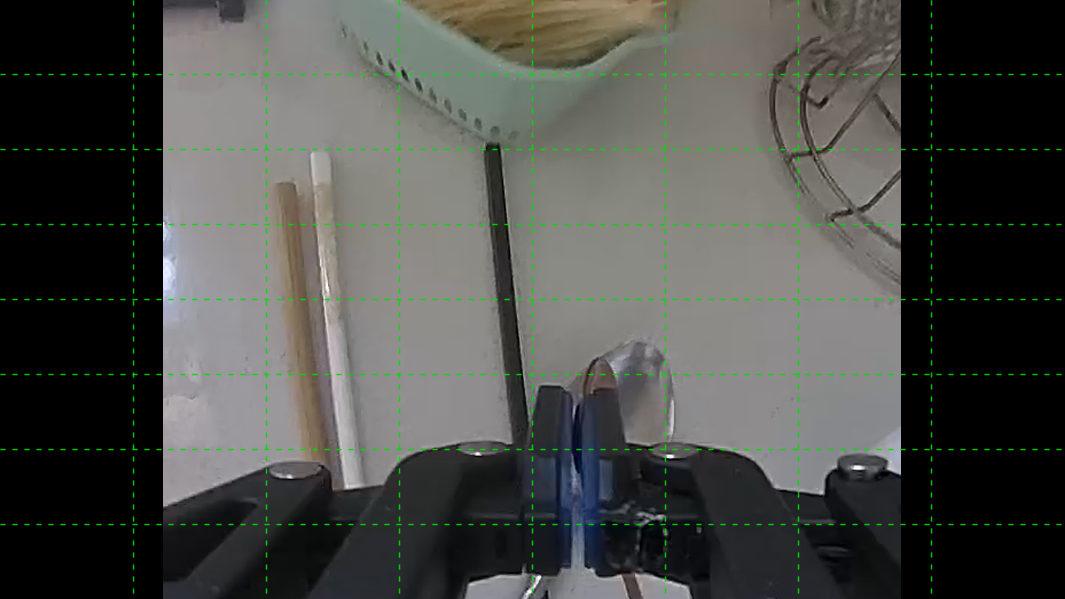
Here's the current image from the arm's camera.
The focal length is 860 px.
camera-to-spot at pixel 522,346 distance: 28.8 centimeters
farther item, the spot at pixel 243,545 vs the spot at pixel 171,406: The spot at pixel 171,406
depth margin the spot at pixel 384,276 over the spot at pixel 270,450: 4.1 centimeters
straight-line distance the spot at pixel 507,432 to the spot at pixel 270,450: 7.4 centimeters
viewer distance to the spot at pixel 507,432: 27.0 centimeters
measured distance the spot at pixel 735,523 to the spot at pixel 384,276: 21.8 centimeters
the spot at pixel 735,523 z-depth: 8.7 centimeters
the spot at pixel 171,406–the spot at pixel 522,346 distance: 11.7 centimeters
